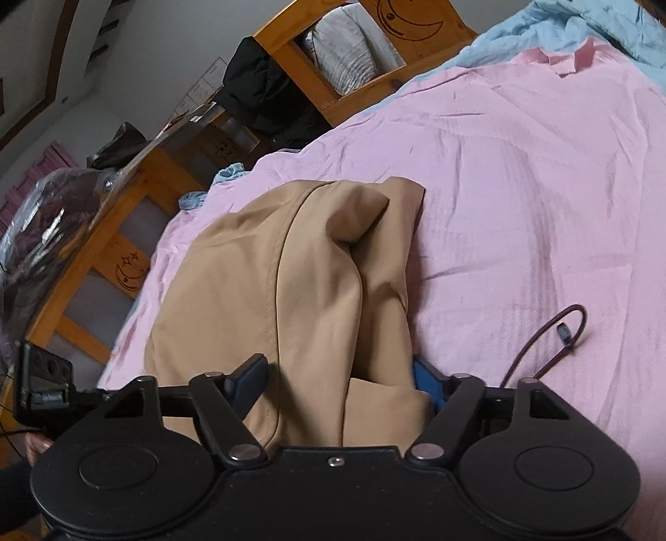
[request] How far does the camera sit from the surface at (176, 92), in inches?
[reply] Approximately 89.8 inches.
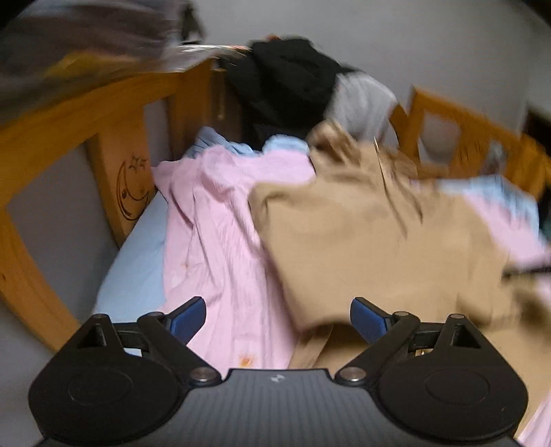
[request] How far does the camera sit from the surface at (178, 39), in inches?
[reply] Approximately 12.8 inches.
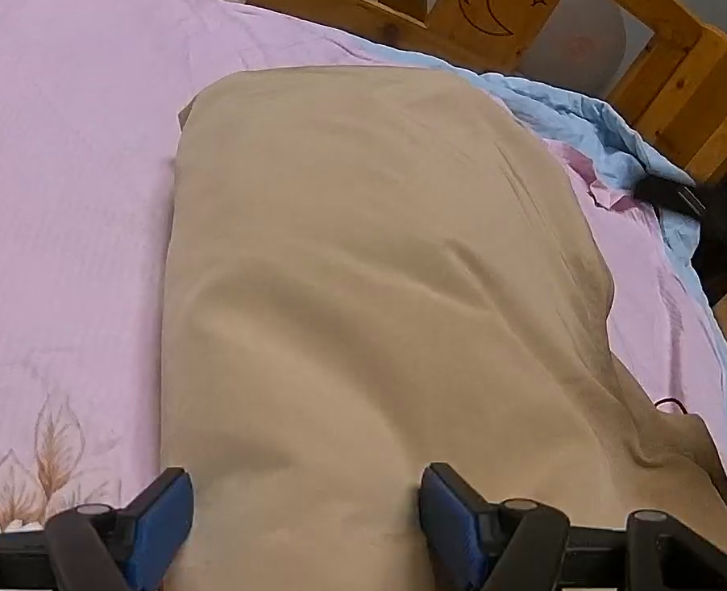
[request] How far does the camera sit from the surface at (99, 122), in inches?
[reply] Approximately 11.9 inches.
